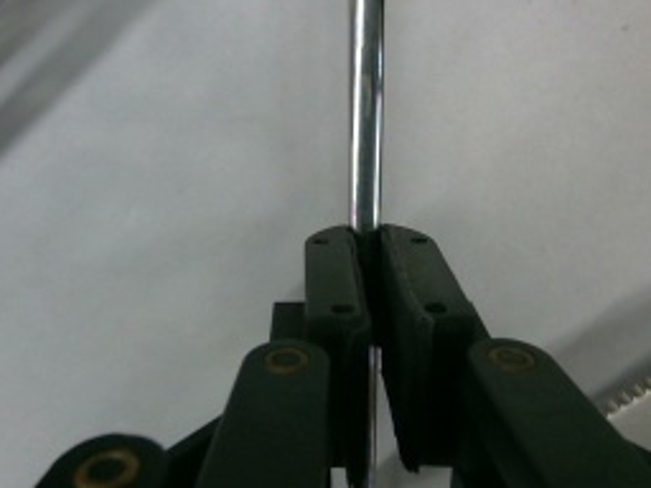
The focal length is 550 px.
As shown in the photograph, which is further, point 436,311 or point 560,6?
point 560,6

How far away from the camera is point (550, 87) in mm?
120

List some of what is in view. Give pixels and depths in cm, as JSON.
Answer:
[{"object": "thin metal rod", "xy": [367, 82], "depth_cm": 10.2}]

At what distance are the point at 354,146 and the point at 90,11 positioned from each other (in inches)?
2.49

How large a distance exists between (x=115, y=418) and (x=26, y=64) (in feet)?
0.257

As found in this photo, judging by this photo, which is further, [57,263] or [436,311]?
[57,263]

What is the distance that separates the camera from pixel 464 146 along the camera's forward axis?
0.120 meters

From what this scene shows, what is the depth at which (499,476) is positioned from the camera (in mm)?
63

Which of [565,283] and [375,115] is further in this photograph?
[565,283]

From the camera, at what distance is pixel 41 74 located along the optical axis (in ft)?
0.375

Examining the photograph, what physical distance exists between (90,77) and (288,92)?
42 millimetres

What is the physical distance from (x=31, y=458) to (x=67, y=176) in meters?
0.063

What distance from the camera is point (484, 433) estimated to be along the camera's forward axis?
63 millimetres

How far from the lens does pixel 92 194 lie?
11.7 cm

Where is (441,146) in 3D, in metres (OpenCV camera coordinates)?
(0.025, -0.021, 0.120)

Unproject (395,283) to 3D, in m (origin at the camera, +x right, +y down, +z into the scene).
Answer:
(0.011, 0.006, 0.085)

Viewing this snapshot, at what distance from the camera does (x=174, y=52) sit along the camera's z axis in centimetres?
11.6

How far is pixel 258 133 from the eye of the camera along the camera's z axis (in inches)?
4.63
